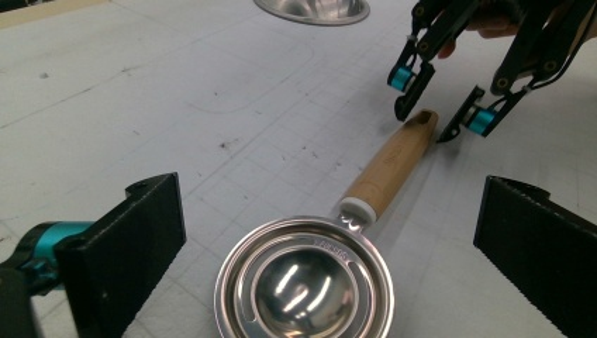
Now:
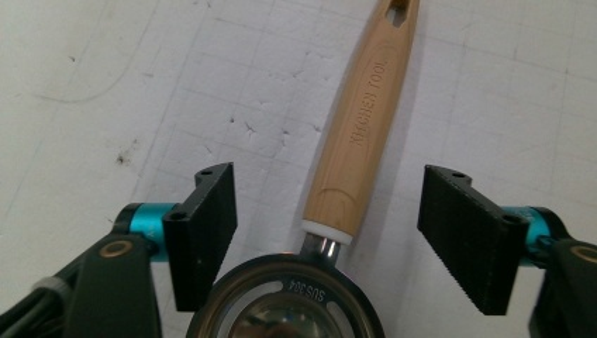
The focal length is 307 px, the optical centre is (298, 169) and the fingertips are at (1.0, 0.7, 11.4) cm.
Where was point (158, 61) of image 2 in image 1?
[267, 108]
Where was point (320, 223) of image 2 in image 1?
[355, 197]
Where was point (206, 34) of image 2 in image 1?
[301, 105]
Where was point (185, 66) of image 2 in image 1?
[282, 115]
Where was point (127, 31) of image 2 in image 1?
[254, 91]
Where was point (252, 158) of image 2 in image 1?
[312, 171]
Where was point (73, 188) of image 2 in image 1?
[184, 150]
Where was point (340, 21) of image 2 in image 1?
[386, 122]
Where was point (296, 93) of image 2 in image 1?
[351, 147]
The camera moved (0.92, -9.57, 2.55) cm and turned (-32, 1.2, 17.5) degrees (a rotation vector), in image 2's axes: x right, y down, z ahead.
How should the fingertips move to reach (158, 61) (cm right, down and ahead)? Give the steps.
Same point in image 1: (267, 108)
Lens distortion: small
Corrected for the turn = (267, 108) rotated by (32, -1.2, -17.5) degrees = (194, -96)
Disparity in y = -96 − 61 = -157 px
Pixels from centre = -96 − 169 = -265 px
Depth = (focal length × move down − pixels from centre × move ahead) / disparity = (307 × (-9.57) − (-265) × 2.55) / (-157) = (-2937.99 − (-675.75)) / (-157) = -2262.24 / (-157) = 14.4 cm
Right of the camera = (x − centre x) × depth / focal length = (158 − 298) × 14.4 / 307 = -6.6 cm
Down from the camera = (y − centre y) × depth / focal length = (61 − 169) × 14.4 / 307 = -5.1 cm
Offset = (right, down, depth) − fingertips = (-6.6, -5.1, 14.4) − (1.0, 0.7, 11.4) = (-7.6, -5.8, 3.0) cm
Between the fingers? no
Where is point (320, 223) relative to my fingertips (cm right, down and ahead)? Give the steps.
Same point in image 1: (355, 197)
Lens distortion: small
Corrected for the turn = (355, 197) rotated by (32, -1.2, -17.5) degrees = (333, -4)
Disparity in y = -4 − 223 = -227 px
Pixels from centre = -4 − 169 = -173 px
Depth = (focal length × move down − pixels from centre × move ahead) / disparity = (307 × (-9.57) − (-173) × 2.55) / (-227) = (-2937.99 − (-441.15)) / (-227) = -2496.84 / (-227) = 11.0 cm
Right of the camera = (x − centre x) × depth / focal length = (320 − 298) × 11.0 / 307 = 0.8 cm
Down from the camera = (y − centre y) × depth / focal length = (223 − 169) × 11.0 / 307 = 1.9 cm
Offset = (right, down, depth) − fingertips = (0.8, 1.9, 11.0) − (1.0, 0.7, 11.4) = (-0.2, 1.2, -0.4) cm
Between the fingers? maybe
